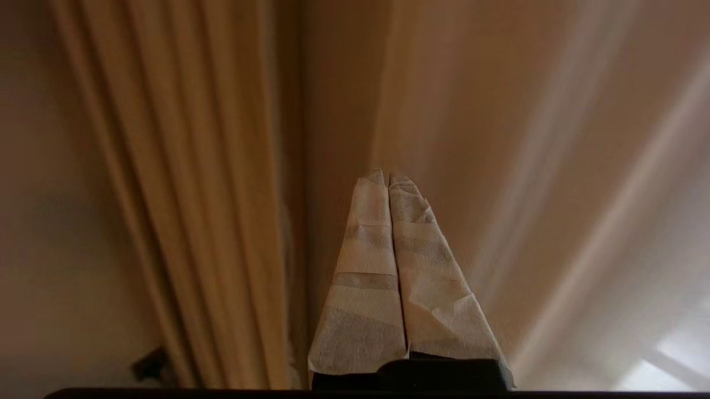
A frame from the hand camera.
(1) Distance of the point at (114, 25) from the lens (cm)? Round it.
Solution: 46
